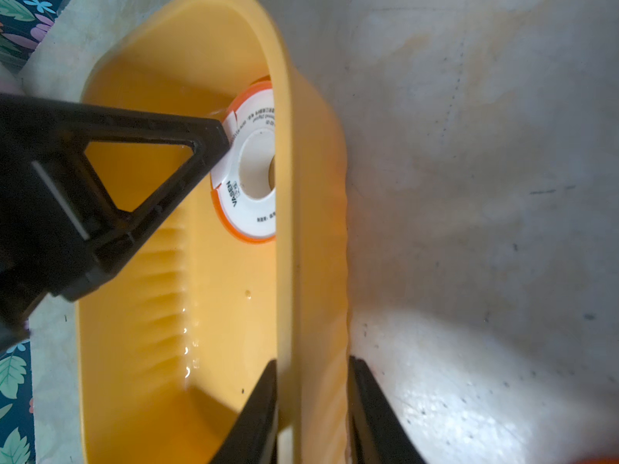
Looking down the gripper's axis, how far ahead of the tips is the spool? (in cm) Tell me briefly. Looks like 6.9 centimeters.
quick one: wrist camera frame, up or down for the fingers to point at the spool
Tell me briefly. Up.
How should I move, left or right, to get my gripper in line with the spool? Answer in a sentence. Pretty sure it's left.
